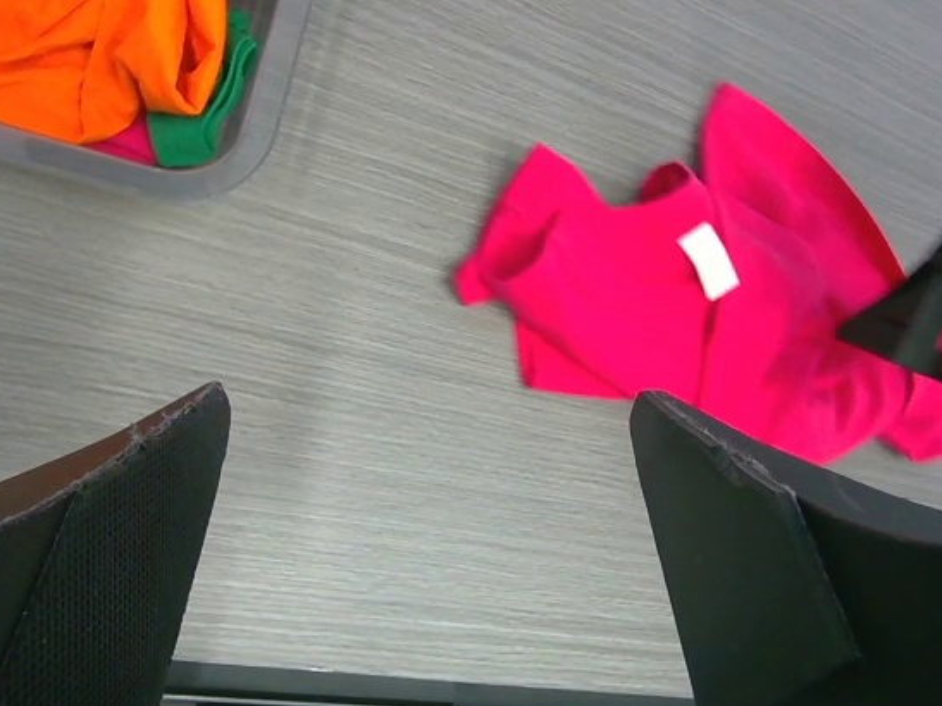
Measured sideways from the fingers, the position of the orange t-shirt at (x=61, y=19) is 0.16 metres left.
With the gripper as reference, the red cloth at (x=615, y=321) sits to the right.
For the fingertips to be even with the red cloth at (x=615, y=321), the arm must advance 0.18 metres.
